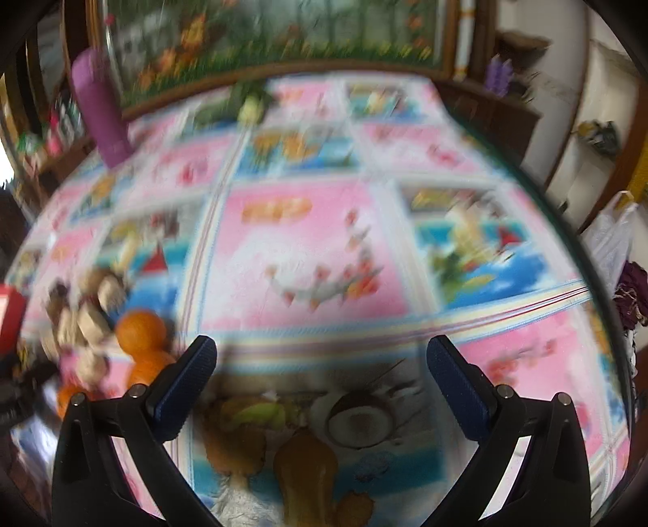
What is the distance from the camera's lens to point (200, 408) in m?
0.106

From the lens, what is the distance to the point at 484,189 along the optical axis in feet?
0.705

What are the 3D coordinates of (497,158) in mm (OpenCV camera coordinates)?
(253, -156, 265)

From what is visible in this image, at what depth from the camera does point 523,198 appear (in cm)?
21.1

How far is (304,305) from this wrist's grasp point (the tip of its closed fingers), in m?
0.023

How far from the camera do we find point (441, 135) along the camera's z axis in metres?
0.296

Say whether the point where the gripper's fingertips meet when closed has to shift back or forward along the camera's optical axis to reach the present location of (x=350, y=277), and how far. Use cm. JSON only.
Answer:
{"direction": "forward", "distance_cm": 2.5}

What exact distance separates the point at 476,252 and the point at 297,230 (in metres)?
0.138

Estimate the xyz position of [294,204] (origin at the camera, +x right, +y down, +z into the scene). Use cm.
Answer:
(-2.2, -5.2, 19.8)

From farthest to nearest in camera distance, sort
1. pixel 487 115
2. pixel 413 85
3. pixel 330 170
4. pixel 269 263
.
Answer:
1. pixel 487 115
2. pixel 413 85
3. pixel 330 170
4. pixel 269 263

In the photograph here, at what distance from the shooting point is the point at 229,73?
86.1 centimetres

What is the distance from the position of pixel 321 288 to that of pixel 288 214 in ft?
0.237

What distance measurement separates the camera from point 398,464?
8.8 cm

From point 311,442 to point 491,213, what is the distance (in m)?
0.233

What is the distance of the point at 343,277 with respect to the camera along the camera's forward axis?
15.5 centimetres

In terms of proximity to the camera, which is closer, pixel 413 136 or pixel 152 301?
pixel 152 301

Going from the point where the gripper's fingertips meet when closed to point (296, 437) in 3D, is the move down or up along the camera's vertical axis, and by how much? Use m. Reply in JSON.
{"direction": "down", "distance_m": 0.045}

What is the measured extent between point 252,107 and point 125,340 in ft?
1.057

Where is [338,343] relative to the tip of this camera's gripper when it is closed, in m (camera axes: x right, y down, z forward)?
(0.008, 0.004, 0.000)

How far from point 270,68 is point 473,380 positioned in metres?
1.248

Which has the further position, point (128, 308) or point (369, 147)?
point (369, 147)

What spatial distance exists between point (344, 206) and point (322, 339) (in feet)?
0.362

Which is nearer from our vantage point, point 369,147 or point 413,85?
point 369,147

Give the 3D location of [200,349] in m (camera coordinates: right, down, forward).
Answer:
(-0.051, 0.035, 0.093)

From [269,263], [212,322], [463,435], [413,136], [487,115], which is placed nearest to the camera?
[463,435]

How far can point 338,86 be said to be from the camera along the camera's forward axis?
0.353 metres

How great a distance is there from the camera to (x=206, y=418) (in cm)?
10.3
